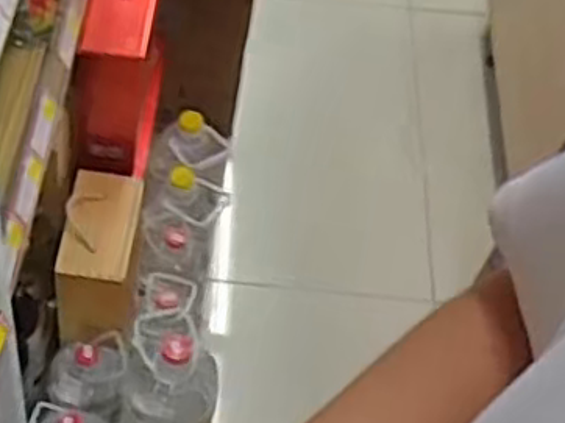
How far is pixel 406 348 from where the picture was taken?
46.2 centimetres

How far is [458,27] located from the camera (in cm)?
228.4

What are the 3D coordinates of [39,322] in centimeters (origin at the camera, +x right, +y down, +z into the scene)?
(-36.9, 16.8, 142.6)

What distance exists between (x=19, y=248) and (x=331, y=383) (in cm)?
109.5

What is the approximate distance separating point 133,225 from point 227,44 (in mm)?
477

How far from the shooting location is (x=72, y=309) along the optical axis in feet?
4.71

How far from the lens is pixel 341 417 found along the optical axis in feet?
1.41

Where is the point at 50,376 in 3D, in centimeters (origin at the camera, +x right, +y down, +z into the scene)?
(-37.4, 26.7, 150.8)

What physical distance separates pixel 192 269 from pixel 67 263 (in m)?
0.27

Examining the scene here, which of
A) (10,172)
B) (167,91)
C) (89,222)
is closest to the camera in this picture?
(10,172)

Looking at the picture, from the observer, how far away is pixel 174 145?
1.73 meters

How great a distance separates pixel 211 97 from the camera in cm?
184.3

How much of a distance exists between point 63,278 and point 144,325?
139 millimetres

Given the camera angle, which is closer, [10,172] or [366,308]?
[10,172]

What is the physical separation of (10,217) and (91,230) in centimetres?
40.2

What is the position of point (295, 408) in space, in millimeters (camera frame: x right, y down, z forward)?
(28, 400, 1951)

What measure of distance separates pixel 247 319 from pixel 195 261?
31.2 cm

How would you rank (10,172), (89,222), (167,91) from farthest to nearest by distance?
(167,91) > (89,222) > (10,172)

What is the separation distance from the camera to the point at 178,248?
5.225 feet

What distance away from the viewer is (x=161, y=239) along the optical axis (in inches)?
62.60

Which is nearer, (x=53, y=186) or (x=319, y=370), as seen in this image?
(x=53, y=186)

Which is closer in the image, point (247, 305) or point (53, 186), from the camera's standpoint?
point (53, 186)

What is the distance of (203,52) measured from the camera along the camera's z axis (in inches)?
69.06
